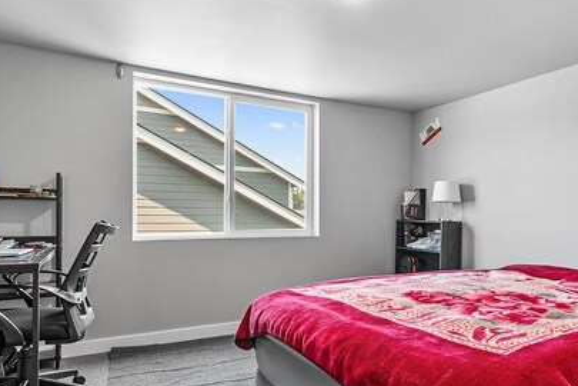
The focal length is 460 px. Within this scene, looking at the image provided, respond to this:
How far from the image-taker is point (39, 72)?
3.85 meters

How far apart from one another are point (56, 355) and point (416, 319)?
9.39 feet

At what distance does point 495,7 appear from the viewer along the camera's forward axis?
269 centimetres

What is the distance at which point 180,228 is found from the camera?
448 cm

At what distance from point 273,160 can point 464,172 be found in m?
2.02

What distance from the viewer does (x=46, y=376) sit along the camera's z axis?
120 inches

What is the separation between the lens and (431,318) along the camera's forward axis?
6.47ft

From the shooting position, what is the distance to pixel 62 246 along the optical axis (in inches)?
149

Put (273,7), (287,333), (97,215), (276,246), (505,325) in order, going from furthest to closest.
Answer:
(276,246), (97,215), (273,7), (287,333), (505,325)

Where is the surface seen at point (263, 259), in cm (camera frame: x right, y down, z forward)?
(-24, 67, 461)

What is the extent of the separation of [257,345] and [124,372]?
49.3 inches

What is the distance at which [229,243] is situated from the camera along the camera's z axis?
14.6 feet

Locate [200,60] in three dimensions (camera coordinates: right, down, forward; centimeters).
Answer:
(-70, -107, 391)

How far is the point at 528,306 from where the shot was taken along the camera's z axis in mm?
2151

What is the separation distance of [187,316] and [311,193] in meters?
1.76

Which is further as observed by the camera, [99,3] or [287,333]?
[99,3]

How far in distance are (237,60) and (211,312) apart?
226 centimetres

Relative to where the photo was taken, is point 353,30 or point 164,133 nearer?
point 353,30

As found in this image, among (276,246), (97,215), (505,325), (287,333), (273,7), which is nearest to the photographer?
(505,325)

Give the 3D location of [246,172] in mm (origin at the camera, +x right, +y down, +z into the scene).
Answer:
(-414, -202, 4756)

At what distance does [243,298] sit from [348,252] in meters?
1.28

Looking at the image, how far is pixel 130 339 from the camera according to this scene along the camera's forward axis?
13.1ft

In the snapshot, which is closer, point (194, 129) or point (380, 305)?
point (380, 305)
